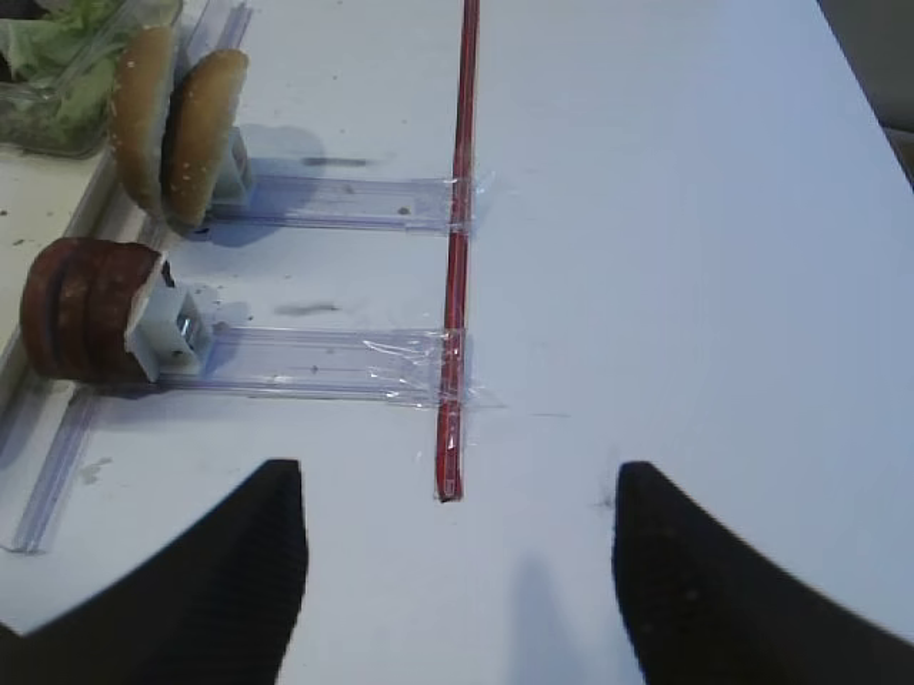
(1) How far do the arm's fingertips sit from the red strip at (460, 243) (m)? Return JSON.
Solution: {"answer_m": 0.226}
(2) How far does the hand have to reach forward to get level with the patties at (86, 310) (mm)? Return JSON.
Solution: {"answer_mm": 133}
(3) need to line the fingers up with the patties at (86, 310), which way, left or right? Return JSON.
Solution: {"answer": "left"}
